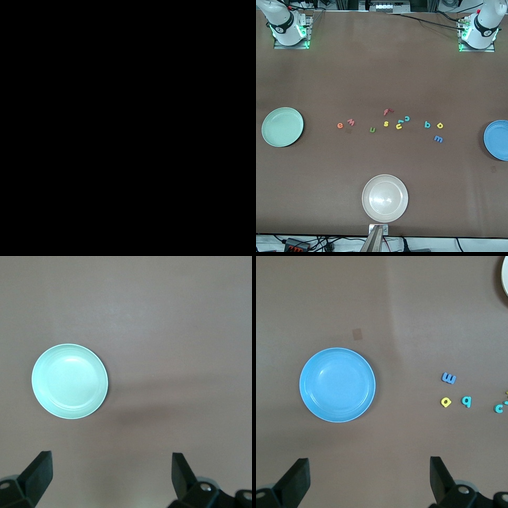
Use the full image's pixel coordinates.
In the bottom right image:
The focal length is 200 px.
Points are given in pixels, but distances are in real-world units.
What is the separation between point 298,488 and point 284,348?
491 millimetres

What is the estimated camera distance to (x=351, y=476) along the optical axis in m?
0.58

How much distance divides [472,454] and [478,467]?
4.7 cm

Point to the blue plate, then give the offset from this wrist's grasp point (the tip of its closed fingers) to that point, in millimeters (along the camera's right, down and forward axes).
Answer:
[337,384], offset (-113, -56, 392)

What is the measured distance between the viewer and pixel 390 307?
1.811 ft

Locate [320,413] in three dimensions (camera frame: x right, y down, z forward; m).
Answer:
(-0.165, 0.086, 0.548)

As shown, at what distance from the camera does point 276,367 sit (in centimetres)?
54.8

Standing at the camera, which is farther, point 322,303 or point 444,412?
point 444,412

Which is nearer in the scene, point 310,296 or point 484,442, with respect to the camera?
point 310,296

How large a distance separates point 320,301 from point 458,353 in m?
0.40

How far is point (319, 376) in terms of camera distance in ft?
1.81

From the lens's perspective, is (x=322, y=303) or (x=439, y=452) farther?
(x=439, y=452)

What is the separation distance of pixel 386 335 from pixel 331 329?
151 millimetres

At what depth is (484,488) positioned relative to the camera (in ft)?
2.01

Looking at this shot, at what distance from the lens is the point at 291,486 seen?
0.397 feet

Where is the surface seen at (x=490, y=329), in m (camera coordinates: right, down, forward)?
(0.308, -0.148, 0.572)

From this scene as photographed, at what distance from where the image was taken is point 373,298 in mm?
548

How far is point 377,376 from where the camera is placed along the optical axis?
22.25 inches
